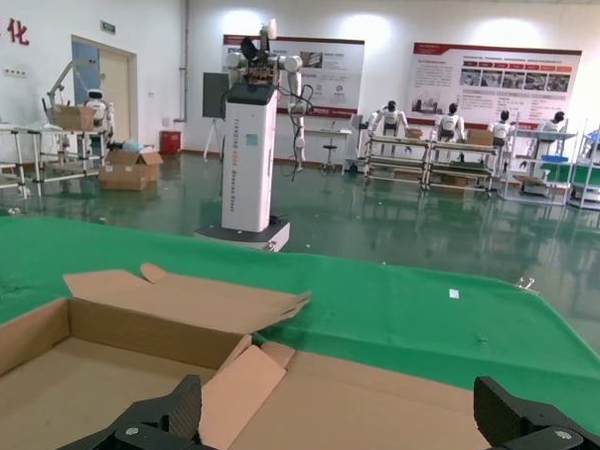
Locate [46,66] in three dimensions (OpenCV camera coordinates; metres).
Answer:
(-3.204, -2.009, 4.922)

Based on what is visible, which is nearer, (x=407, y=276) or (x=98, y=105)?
(x=407, y=276)

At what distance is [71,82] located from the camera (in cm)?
520.2

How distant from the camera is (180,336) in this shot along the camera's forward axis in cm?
46.1

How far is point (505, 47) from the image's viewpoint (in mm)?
5886

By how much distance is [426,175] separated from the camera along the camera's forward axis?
5847 mm

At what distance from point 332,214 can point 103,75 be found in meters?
4.13

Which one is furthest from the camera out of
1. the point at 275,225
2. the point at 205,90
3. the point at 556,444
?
the point at 205,90

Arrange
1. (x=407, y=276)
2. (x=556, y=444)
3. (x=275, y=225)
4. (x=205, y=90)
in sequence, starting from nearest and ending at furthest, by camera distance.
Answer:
(x=556, y=444), (x=407, y=276), (x=275, y=225), (x=205, y=90)

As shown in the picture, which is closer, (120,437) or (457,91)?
(120,437)

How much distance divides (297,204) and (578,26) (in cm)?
509.0

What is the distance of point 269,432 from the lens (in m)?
0.35

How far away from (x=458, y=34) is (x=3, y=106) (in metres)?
6.33

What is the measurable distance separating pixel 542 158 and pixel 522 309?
573.4 cm

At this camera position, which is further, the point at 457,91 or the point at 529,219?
the point at 457,91

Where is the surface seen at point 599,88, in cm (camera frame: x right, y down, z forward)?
(450.9, -205.1, 569.1)

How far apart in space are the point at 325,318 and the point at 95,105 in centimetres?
548.5

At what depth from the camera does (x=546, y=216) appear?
186.75 inches

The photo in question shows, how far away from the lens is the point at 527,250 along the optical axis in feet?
11.47

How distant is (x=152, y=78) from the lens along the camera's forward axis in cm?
652.3

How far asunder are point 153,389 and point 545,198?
6.29 m

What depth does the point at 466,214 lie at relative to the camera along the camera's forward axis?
182.60 inches

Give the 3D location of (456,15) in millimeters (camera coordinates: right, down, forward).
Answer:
(2440, -3270, 5951)
